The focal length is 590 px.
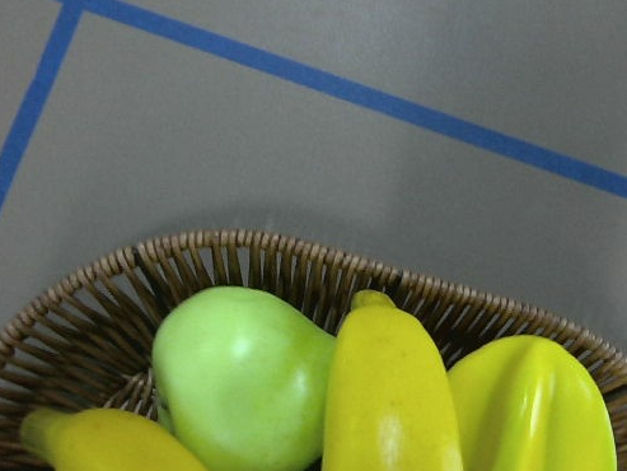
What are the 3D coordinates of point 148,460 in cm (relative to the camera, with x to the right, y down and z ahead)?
(-5.2, 7.0, 18.5)

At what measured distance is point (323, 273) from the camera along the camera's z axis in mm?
239

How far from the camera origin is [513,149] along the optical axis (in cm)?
28.9

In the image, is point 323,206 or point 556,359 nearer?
point 556,359

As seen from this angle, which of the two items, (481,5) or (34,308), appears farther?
(481,5)

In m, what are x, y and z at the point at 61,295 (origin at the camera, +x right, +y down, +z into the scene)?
(-0.099, 0.024, 0.236)

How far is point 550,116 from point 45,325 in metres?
0.253

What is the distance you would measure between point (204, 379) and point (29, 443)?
76mm

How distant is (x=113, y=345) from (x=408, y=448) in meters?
0.163

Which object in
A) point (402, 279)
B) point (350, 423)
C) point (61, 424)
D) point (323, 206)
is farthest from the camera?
point (323, 206)

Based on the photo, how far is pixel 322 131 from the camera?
0.289 metres

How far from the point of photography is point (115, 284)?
0.243 m

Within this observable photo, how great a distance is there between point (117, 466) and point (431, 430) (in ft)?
0.333

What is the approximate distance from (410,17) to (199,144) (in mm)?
124

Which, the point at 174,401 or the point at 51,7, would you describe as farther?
the point at 51,7

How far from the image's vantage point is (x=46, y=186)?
28.2 cm

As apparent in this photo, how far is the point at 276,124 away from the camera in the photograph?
288 millimetres

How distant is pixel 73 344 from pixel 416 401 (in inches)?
6.48

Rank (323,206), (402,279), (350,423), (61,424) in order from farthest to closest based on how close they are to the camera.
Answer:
(323,206), (402,279), (61,424), (350,423)

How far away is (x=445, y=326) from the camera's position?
245 mm

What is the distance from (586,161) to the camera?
11.41 inches

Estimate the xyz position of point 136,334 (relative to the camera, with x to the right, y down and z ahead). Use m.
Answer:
(-0.075, 0.042, 0.254)

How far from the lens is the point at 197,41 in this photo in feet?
0.959
